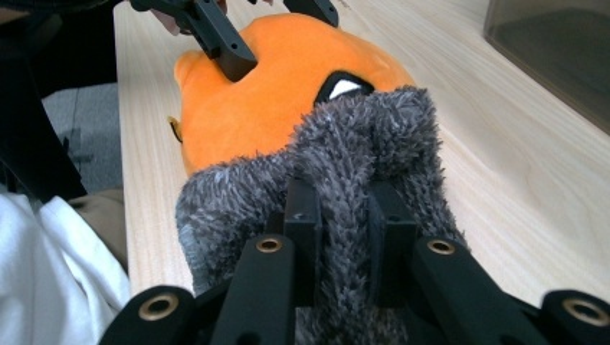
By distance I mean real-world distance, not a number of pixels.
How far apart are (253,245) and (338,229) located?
2.3cm

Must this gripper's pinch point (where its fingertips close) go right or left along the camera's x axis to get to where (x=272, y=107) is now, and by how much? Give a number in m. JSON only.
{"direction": "left", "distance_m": 0.023}

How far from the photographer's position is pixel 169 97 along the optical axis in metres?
0.289

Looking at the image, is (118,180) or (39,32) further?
(118,180)

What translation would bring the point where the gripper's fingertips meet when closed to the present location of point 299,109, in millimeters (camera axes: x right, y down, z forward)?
(-11, -33, 20)

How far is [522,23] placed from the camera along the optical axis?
251 mm

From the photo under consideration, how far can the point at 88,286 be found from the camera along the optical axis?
0.787ft

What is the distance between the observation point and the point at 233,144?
5.26 inches

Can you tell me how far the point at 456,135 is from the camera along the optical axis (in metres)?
0.226

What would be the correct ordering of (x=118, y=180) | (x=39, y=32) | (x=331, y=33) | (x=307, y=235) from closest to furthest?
(x=307, y=235)
(x=331, y=33)
(x=39, y=32)
(x=118, y=180)

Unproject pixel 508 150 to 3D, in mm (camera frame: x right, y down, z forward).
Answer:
(140, -15, 213)

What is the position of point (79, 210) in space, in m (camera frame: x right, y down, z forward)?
(-0.223, 0.038, 0.308)

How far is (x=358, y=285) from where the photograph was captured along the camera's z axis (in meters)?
0.076

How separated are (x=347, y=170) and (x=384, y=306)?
0.035 m

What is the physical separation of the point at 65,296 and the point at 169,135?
0.471 ft

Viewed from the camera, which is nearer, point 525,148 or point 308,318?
point 308,318

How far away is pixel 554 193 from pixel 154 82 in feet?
1.106

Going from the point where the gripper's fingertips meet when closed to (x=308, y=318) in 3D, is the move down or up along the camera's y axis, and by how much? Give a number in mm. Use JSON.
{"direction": "down", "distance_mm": 30}

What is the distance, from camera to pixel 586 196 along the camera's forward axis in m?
0.186

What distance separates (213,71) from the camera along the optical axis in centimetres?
16.2

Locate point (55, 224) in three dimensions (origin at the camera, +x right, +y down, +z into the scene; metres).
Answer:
(-0.227, 0.048, 0.283)

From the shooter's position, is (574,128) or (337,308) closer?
(337,308)

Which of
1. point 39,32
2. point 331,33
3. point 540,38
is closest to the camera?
point 331,33

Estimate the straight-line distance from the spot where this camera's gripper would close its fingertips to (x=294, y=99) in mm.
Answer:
48

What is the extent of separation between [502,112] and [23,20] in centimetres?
42.8

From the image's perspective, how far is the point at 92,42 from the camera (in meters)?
1.074

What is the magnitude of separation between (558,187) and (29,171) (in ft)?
1.827
